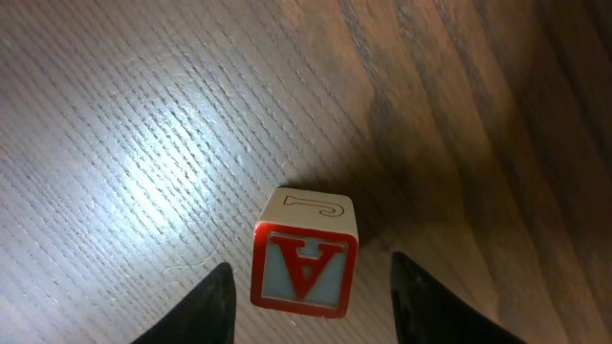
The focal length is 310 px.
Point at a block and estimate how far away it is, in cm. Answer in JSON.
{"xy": [307, 239], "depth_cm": 8.7}
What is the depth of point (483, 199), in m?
0.109
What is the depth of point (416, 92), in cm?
10.1
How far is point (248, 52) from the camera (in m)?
0.102
